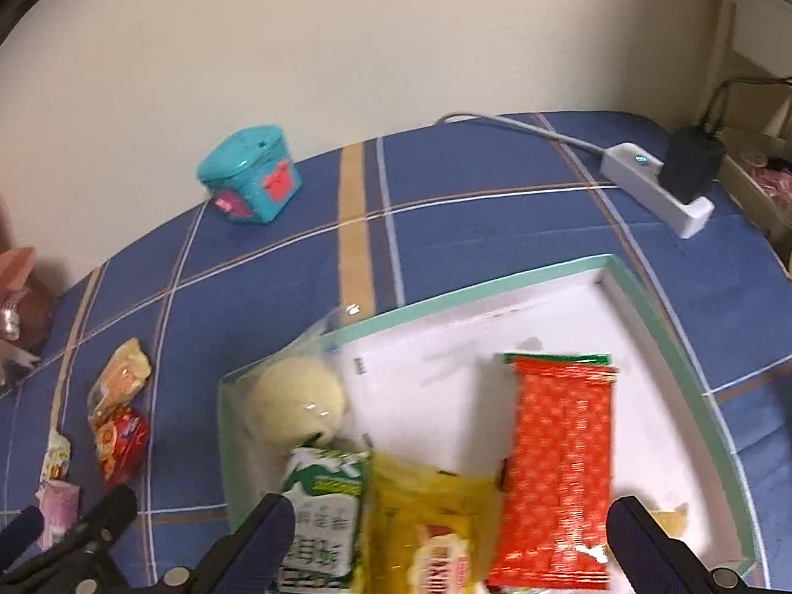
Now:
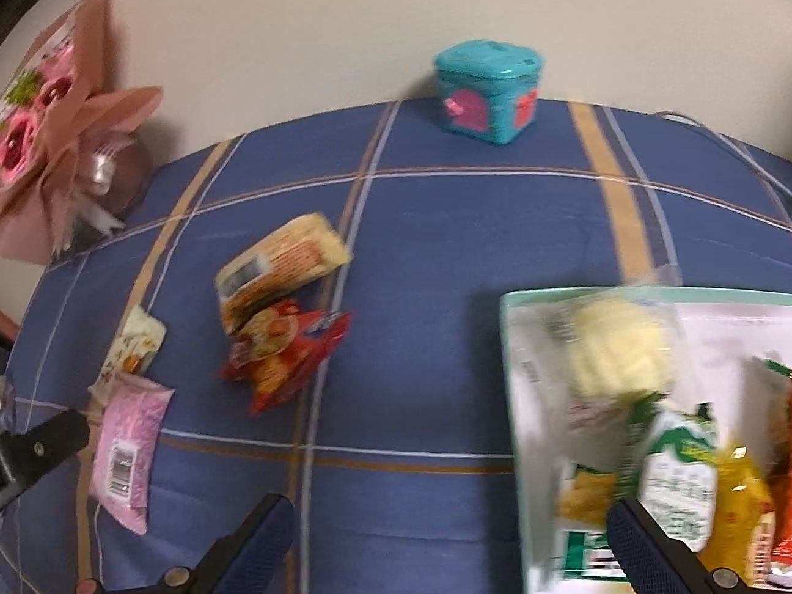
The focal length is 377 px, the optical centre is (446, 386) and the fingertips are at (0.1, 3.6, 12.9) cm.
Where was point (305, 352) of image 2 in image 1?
[122, 450]
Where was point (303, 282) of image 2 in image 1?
[132, 394]
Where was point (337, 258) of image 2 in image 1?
[143, 372]
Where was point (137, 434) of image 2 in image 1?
[62, 521]
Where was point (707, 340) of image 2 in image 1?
[430, 355]
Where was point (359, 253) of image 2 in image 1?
[164, 361]
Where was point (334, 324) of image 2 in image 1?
[136, 427]
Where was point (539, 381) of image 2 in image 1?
[251, 441]
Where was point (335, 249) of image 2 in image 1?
[142, 366]
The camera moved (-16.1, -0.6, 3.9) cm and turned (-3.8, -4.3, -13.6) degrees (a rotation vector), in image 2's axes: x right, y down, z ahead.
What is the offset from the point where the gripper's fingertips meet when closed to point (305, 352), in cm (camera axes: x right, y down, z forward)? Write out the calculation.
In image 1: (122, 450)
Lens distortion: too large to triangulate
Depth by eye ≈ 18.4 cm
Right of the camera ≈ -7.3 cm
Down from the camera ≈ -1.8 cm
From the fingertips = (right, down, depth) − fingertips = (-7.3, -1.8, 18.4) − (0.1, 3.6, 12.9) = (-7.4, -5.4, 5.5) cm
Between the fingers? no
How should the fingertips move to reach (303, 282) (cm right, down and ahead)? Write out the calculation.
In image 1: (132, 394)
Lens distortion: too large to triangulate
Depth by eye ≈ 23.1 cm
Right of the camera ≈ -9.5 cm
Down from the camera ≈ -7.0 cm
From the fingertips = (right, down, depth) − fingertips = (-9.5, -7.0, 23.1) − (0.1, 3.6, 12.9) = (-9.6, -10.6, 10.2) cm
Between the fingers? no
